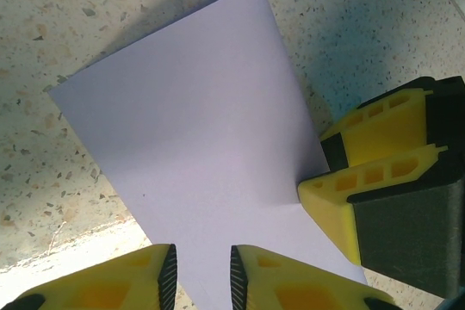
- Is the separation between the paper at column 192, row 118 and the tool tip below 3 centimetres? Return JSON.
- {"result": false}
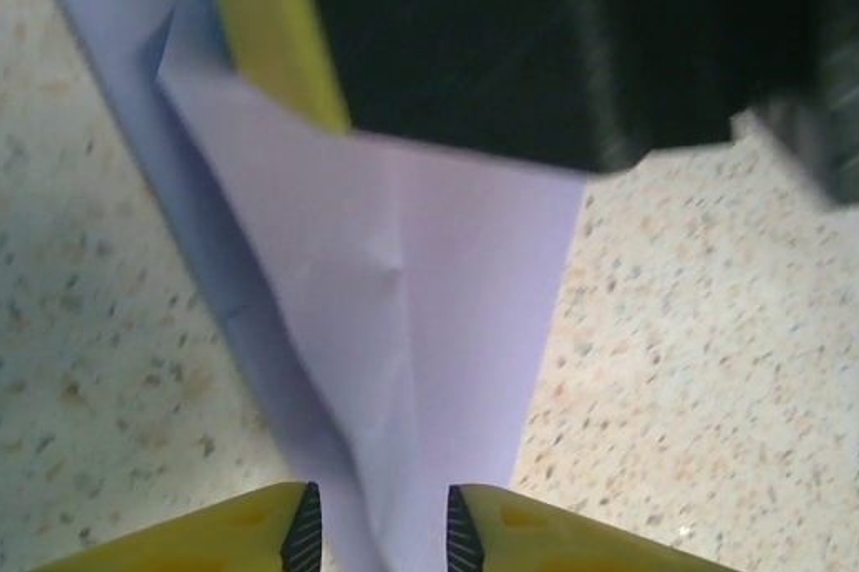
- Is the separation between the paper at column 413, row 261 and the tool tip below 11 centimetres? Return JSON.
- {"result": true}
